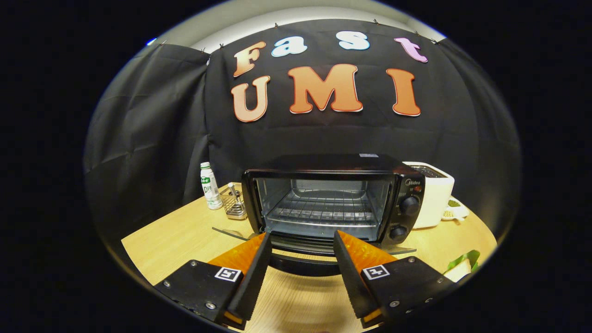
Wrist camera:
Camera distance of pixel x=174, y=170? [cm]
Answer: 66.1 centimeters
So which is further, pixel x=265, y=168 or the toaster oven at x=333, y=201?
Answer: the toaster oven at x=333, y=201
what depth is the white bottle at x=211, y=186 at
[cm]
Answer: 42.7 centimeters
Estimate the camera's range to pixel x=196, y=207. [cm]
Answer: 45.2 centimeters
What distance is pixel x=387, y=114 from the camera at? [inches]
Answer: 21.0 inches
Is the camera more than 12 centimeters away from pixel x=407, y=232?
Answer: yes
